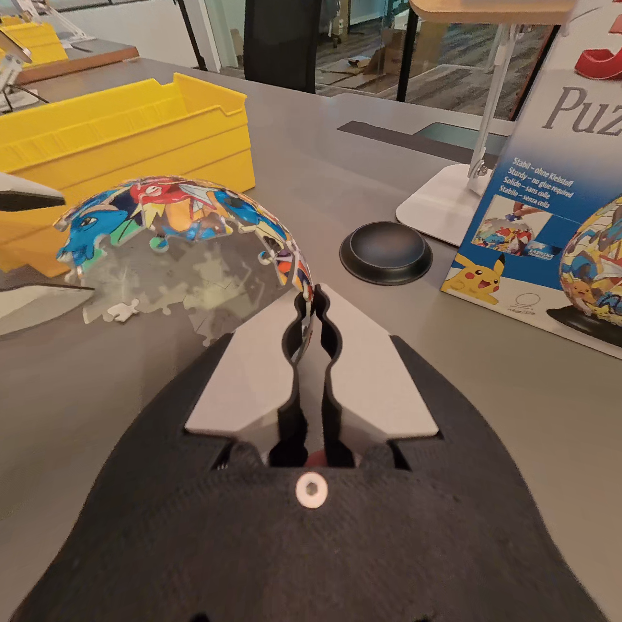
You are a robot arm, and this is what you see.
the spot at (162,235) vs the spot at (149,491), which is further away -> The spot at (162,235).
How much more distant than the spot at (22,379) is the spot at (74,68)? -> 868 millimeters.
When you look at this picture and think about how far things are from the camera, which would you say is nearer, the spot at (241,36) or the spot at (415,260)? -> The spot at (415,260).
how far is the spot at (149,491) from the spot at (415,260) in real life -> 242 millimeters.
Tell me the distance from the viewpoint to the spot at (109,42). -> 1304 millimeters.
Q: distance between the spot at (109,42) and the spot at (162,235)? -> 2029 millimeters.
